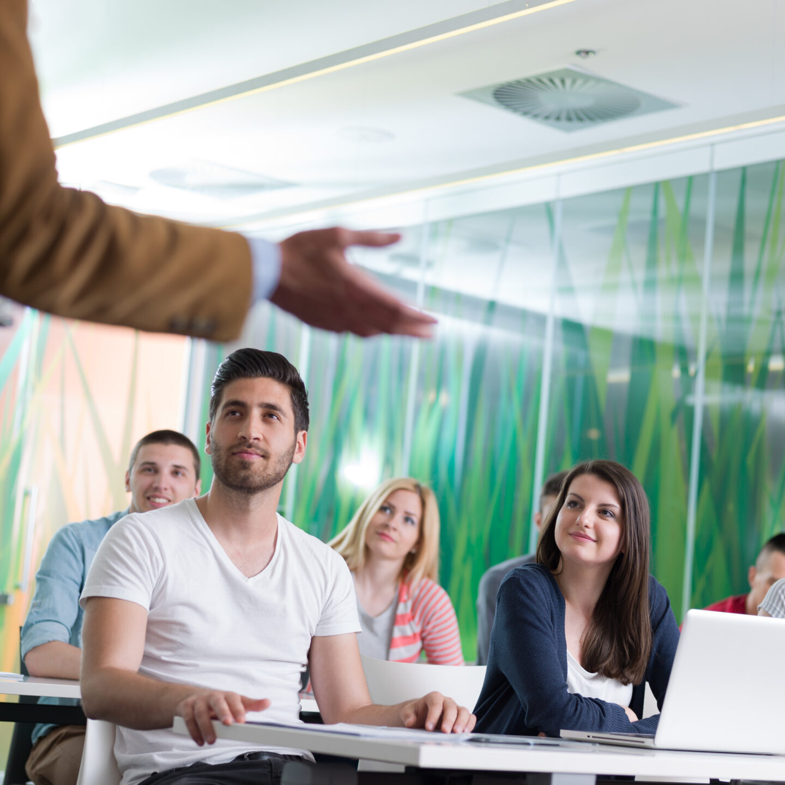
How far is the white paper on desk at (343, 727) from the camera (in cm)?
168.9
